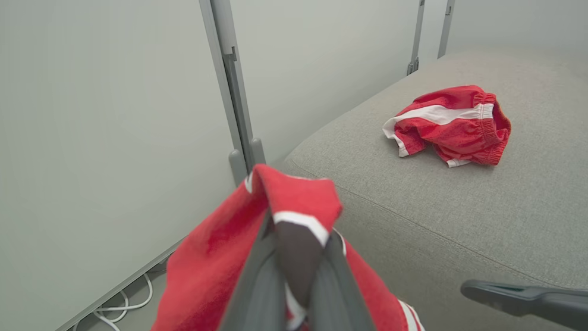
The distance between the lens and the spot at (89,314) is 70.1 cm.
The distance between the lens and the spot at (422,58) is 148.1 cm.
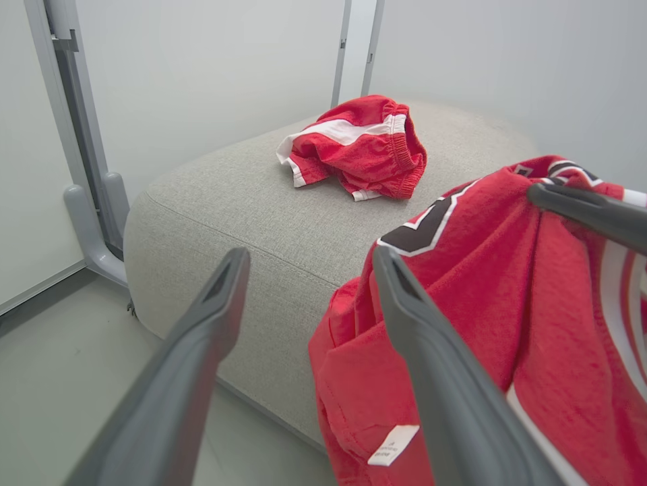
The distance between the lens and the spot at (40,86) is 49.7 cm.
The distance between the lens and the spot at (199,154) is 86.4 cm.
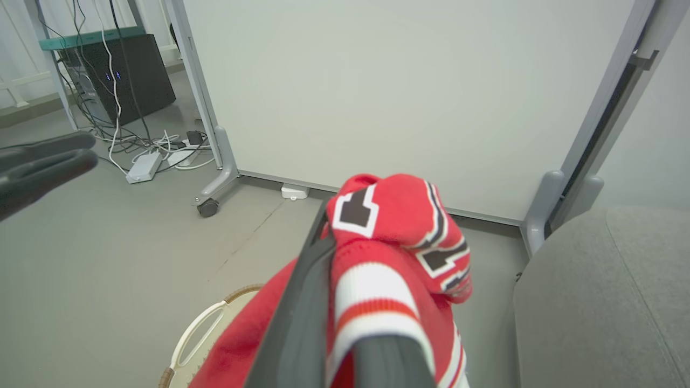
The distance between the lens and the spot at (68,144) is 13.3 cm.
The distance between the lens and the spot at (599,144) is 52.8 cm.
